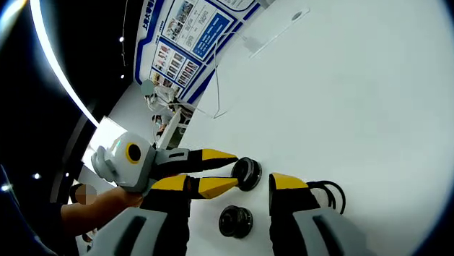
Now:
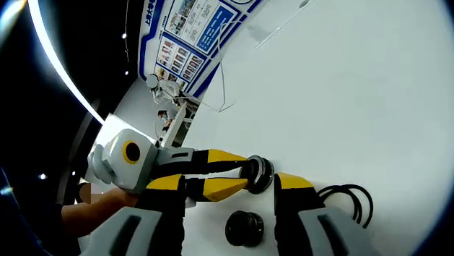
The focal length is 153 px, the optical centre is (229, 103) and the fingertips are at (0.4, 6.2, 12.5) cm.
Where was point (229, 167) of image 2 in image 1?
[220, 164]
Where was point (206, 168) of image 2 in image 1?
[200, 165]
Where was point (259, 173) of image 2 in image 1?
[248, 172]
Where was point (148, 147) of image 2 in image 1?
[147, 149]
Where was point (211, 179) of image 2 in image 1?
[205, 178]
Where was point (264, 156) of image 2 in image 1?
[253, 158]
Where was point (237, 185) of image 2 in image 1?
[229, 183]
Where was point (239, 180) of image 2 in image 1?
[231, 179]
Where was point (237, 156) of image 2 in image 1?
[228, 154]
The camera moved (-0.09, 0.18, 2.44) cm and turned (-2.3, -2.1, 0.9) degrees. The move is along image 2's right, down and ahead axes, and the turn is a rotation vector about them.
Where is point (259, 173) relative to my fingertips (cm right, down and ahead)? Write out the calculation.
Match in image 1: (248, 172)
Lens distortion: small
With the camera's turn undone = (248, 172) rotated by (2.3, 2.1, -0.9) degrees = (254, 165)
Shift in y = 165 - 173 = -8 px, too small to triangulate
Estimated depth ~ 14.5 cm
Right of the camera ~ 3.1 cm
Down from the camera ~ 7.2 cm
Offset = (right, down, depth) - fingertips = (3.1, 7.2, 14.5) - (0.4, 6.2, 12.5) = (2.7, 1.0, 2.0) cm
Between the fingers? no
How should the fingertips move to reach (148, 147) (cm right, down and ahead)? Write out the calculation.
Match in image 1: (147, 149)
Lens distortion: too large to triangulate
Estimated depth ~ 16.2 cm
Right of the camera ~ -9.9 cm
Down from the camera ~ 5.4 cm
Offset = (right, down, depth) - fingertips = (-9.9, 5.4, 16.2) - (0.4, 6.2, 12.5) = (-10.3, -0.8, 3.7) cm
Between the fingers? no
